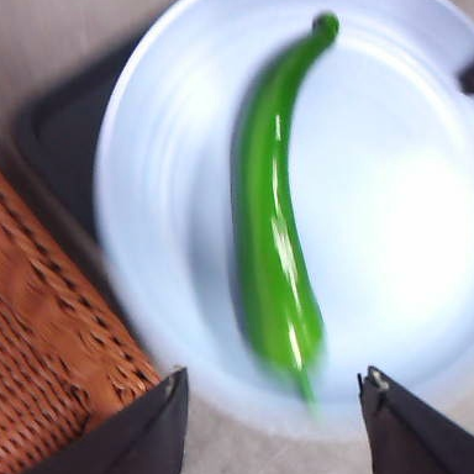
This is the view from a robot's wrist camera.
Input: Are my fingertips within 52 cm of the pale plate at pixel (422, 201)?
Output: Yes
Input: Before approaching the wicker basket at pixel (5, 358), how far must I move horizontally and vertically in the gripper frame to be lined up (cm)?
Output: Left: 13.9 cm; down: 7.0 cm
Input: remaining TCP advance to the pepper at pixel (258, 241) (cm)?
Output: 14.3 cm
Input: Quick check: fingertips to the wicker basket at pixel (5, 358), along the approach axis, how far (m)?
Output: 0.140 m
